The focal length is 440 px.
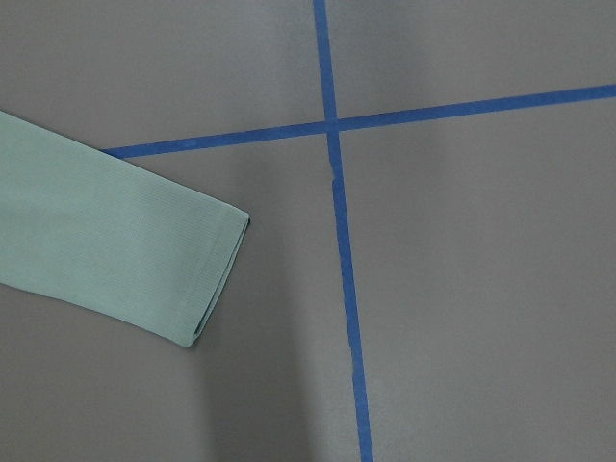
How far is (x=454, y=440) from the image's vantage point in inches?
14.06

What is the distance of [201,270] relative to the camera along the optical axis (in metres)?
0.375

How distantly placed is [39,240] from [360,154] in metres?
0.287

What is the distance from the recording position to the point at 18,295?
1.277ft

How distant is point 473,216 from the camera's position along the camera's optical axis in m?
0.359

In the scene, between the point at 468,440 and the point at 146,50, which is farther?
the point at 146,50

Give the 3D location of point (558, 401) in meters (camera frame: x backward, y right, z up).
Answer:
(-0.351, 0.197, -0.136)

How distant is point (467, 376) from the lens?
35.7 cm

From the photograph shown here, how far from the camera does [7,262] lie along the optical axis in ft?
1.277

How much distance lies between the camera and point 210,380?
37.4 cm

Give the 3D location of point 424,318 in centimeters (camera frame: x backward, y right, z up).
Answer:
(-36.1, 9.4, -7.2)

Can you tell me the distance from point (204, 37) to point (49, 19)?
0.142 meters

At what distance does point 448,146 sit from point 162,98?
0.244 metres

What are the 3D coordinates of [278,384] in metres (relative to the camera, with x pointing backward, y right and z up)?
(-0.369, -0.025, -0.129)

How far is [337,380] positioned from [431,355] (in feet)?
0.260

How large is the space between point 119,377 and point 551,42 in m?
0.452

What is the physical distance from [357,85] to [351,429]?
11.15 inches

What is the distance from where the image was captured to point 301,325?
0.368m

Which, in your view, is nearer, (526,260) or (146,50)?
(526,260)

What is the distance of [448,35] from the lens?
1.190 ft
